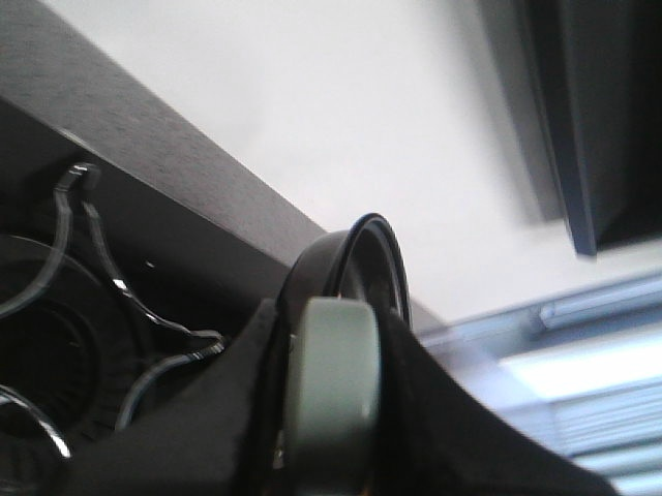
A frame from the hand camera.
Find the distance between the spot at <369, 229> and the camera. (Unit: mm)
The depth is 234 millimeters.
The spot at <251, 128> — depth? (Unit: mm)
517 millimeters, roughly.
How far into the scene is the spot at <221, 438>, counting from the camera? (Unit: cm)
Maybe 6.5 centimeters.
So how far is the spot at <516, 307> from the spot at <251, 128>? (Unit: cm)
Around 82.6 centimeters, point to point.
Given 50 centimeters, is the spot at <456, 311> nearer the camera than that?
no
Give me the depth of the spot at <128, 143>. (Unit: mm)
Depth: 410 millimeters.
